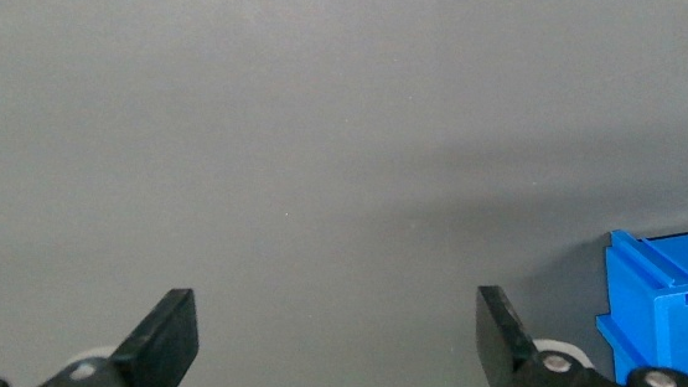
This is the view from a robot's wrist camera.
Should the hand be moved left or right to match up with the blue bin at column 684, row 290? From what I can see, right.
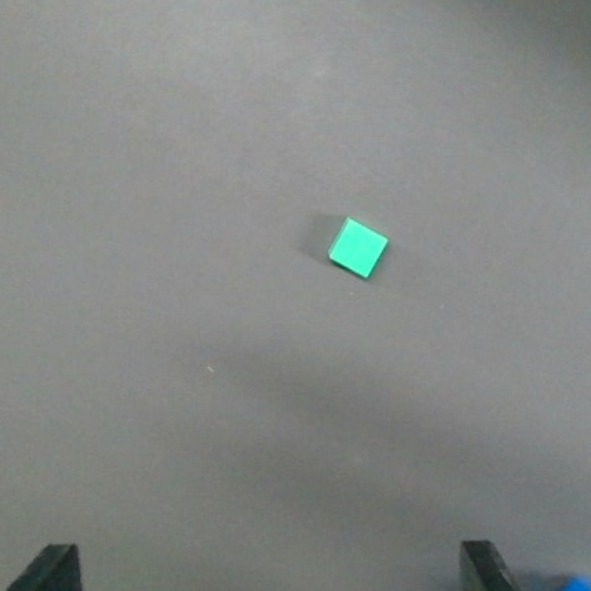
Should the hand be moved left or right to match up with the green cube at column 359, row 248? From what I can see, right.
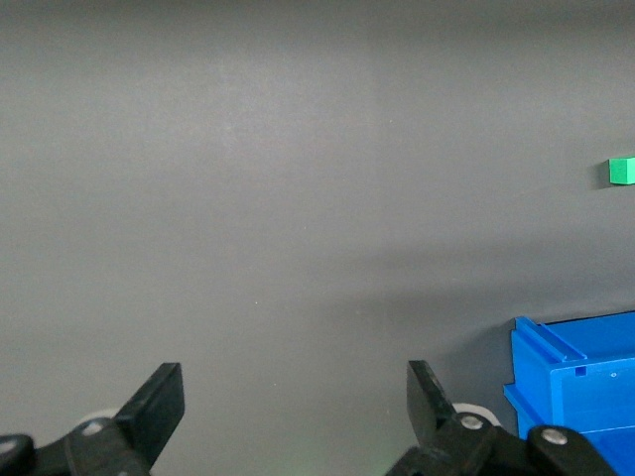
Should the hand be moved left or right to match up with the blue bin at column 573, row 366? From what I can see, right.
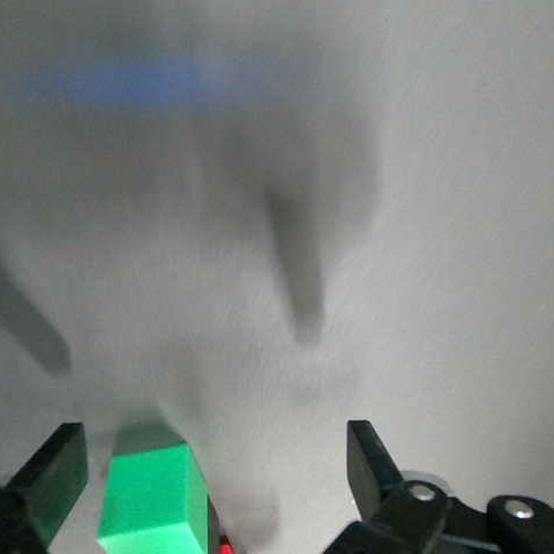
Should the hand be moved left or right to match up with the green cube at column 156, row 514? From what I can see, left.
